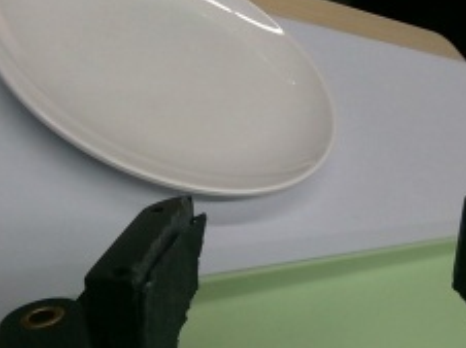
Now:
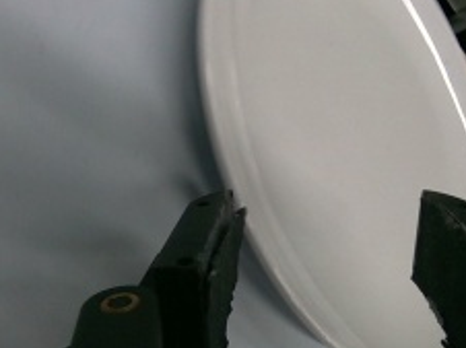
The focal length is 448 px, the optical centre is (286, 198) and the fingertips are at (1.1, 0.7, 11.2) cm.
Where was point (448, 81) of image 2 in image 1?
[217, 3]
